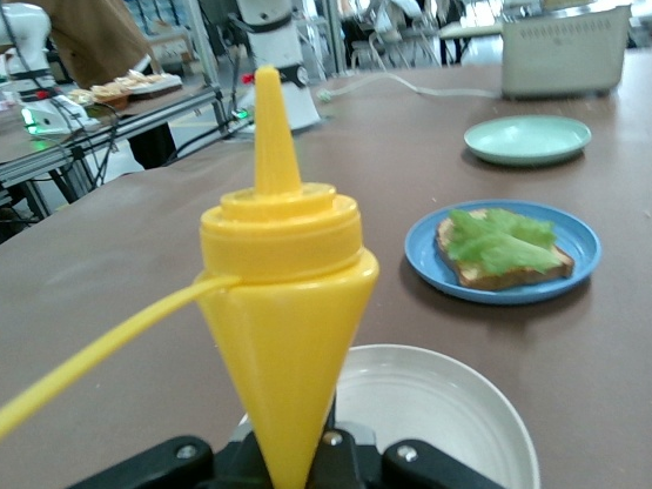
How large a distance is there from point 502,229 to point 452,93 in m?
0.678

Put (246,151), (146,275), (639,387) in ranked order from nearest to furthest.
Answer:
(639,387) → (146,275) → (246,151)

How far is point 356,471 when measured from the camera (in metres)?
0.106

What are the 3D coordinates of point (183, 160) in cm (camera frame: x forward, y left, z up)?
(97.4, 30.1, 17.9)

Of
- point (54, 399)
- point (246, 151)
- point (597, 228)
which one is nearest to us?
point (54, 399)

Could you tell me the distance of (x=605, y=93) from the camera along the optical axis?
83.9 cm

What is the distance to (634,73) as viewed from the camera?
0.906m

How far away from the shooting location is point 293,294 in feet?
0.296

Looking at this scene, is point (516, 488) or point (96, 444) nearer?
point (516, 488)

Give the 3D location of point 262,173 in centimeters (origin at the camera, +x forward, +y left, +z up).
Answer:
(9.9, 1.4, 1.5)

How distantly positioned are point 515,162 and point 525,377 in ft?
1.295

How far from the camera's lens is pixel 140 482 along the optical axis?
102 millimetres

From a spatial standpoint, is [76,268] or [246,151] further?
[246,151]

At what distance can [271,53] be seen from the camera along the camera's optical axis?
0.905 meters

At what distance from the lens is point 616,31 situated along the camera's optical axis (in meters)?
0.793

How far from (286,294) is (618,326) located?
37.9cm

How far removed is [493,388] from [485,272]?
134 mm

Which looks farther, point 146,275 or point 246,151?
point 246,151

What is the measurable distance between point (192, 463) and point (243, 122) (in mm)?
1074

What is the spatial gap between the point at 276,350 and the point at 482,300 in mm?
350

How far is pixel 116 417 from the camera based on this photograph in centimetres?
39.5

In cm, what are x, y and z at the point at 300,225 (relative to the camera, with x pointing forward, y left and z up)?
(9.1, 0.5, 0.4)

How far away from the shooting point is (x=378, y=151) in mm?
804
